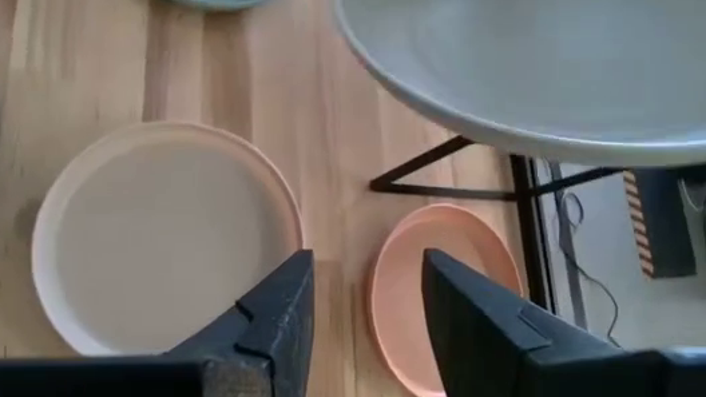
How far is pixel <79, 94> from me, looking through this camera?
~12.1 inches
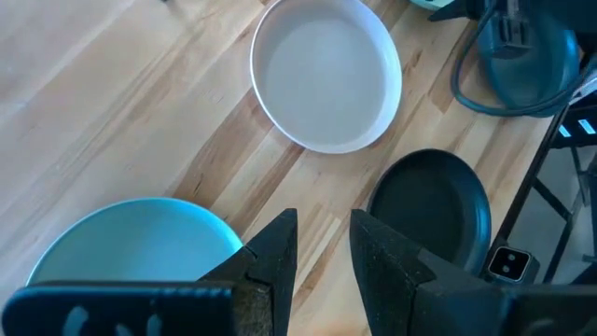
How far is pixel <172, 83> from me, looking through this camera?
~11.7 inches
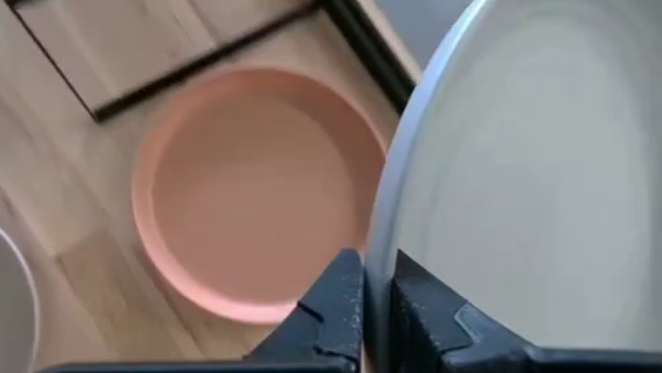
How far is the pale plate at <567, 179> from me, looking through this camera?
~6.4 inches
